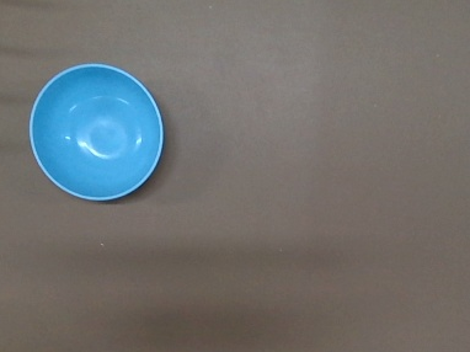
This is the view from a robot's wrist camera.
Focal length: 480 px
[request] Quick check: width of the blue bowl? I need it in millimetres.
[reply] 135 mm
